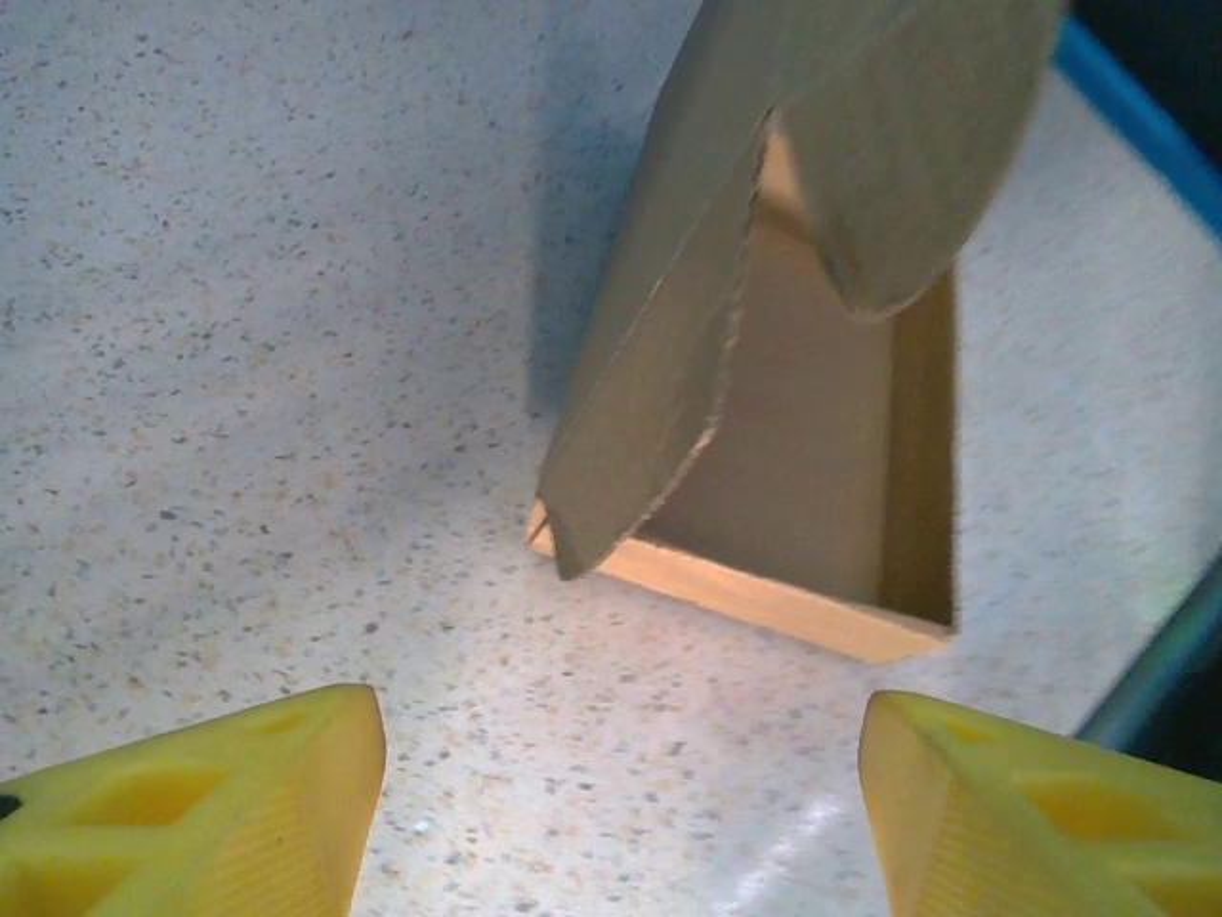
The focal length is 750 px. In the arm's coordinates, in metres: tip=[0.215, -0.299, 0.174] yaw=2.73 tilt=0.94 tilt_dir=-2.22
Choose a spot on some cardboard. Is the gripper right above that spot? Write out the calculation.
Cardboard: pixel (749, 463)
Spot straight below the gripper: (466, 769)
Gap right in the picture ~ 0.103 m
Gap up in the picture ~ 0.117 m
Picture right, in the arm's axes = (cos(yaw), sin(yaw)) = (cos(2.73), sin(2.73)) = (-0.916, 0.400)
Picture up, in the arm's axes = (-sin(yaw), cos(yaw)) = (-0.400, -0.916)
Move = gap right * picture right + gap up * picture up = 0.103 * (-0.916, 0.400) + 0.117 * (-0.400, -0.916) = (-0.141, -0.066) m
New position = tip + move = (0.215, -0.299) + (-0.141, -0.066) = (0.074, -0.365) m
Length of the move = sqrt((-0.141)**2 + (-0.066)**2) = 0.156 m
Lined up (within 0.02 m)? 0.156 >= 0.02, so no
